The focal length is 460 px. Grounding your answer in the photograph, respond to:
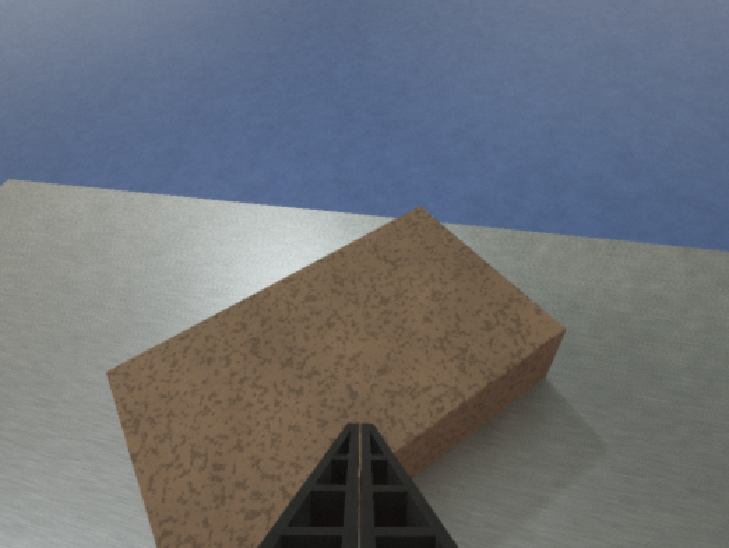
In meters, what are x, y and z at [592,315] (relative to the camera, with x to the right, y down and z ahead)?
(0.169, 0.030, 0.337)

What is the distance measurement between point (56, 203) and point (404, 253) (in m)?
0.400

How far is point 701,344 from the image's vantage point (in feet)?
1.028

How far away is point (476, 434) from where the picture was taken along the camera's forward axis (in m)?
0.289

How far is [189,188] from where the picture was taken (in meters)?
1.925

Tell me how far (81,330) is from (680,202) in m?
1.857

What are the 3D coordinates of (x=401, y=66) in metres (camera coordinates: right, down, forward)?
(0.201, -1.132, 2.463)

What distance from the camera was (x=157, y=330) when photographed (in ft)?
1.199

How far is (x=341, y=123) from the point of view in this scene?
2143 millimetres

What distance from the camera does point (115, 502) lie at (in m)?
0.283

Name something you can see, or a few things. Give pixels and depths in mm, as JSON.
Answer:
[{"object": "box", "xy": [312, 373], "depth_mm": 260}]

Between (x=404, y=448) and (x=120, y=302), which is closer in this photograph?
(x=404, y=448)

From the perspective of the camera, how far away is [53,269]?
422 millimetres

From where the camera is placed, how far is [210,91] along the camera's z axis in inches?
97.33

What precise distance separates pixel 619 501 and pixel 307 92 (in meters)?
2.405

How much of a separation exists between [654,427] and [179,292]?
1.187 ft
